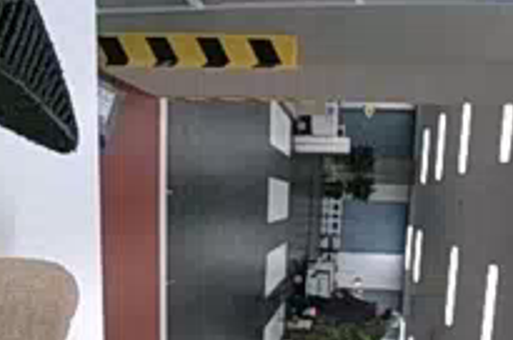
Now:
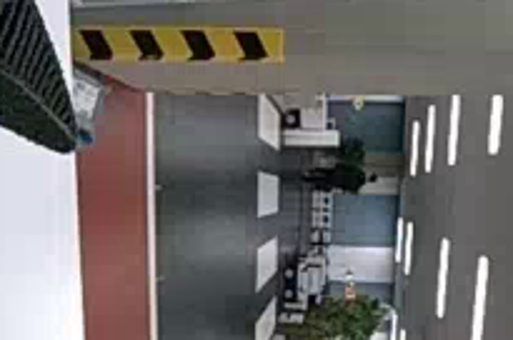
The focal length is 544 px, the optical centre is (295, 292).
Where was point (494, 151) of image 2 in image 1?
[505, 159]
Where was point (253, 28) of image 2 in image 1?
[267, 36]
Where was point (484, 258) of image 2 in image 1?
[493, 267]
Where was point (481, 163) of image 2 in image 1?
[492, 172]
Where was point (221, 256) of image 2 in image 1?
[231, 260]
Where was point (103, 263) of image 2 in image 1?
[115, 266]
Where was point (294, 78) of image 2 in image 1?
[305, 86]
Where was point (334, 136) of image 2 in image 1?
[344, 143]
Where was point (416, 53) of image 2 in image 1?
[429, 62]
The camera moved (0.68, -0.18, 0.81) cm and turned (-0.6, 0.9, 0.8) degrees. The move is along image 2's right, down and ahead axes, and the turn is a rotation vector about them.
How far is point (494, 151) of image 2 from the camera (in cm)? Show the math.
In image 1: (505, 159)
Lens distortion: small
Corrected for the turn = (505, 159) rotated by (0.6, -0.9, -0.8) degrees = (494, 151)
Shift in x = 494 − 494 = 0 px, too small to triangulate
Estimated depth ≈ 609.5 cm
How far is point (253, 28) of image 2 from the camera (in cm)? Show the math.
In image 1: (267, 36)
Lens distortion: small
Corrected for the turn = (267, 36) rotated by (0.6, -0.9, -0.8) degrees = (255, 29)
Shift in x = 255 − 253 = 2 px, too small to triangulate
Estimated depth ≈ 187.7 cm
